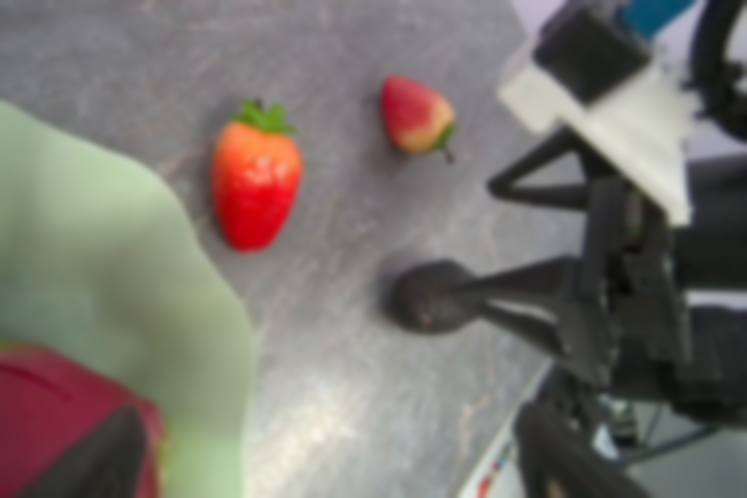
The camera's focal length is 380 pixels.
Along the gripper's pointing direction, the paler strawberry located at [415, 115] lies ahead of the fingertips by 25 centimetres.
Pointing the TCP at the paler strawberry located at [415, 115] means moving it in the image up.
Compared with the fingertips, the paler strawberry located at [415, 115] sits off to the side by 8 centimetres right.
